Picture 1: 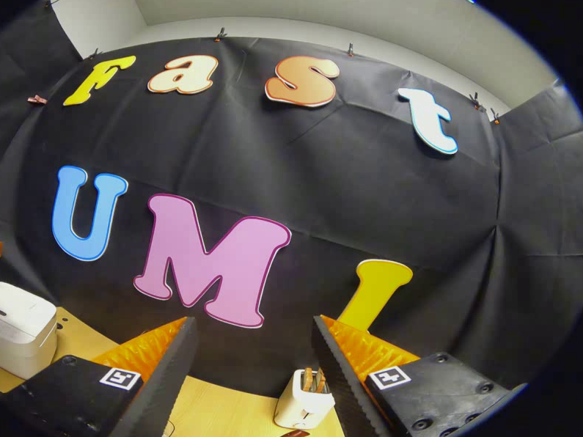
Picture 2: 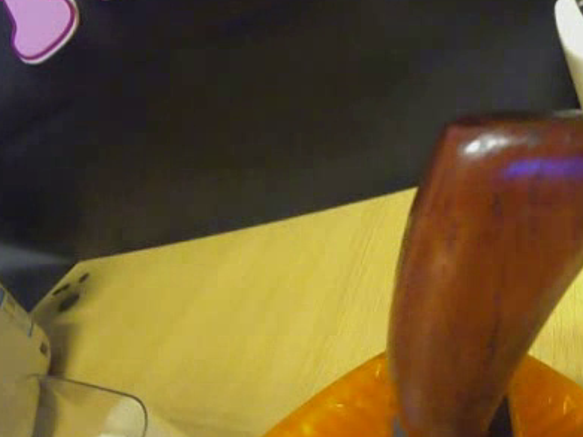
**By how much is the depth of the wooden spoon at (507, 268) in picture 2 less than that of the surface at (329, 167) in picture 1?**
0.488 m.

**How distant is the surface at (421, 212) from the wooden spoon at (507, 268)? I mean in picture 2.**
~0.016 m.

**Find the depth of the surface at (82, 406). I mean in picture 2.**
~0.467 m.

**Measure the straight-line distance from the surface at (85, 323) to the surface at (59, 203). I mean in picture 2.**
~0.201 m.

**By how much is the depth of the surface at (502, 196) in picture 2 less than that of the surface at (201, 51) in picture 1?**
0.512 m.

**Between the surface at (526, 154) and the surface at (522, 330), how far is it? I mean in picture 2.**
~0.032 m.

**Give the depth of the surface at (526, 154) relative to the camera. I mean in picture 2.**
~0.057 m.

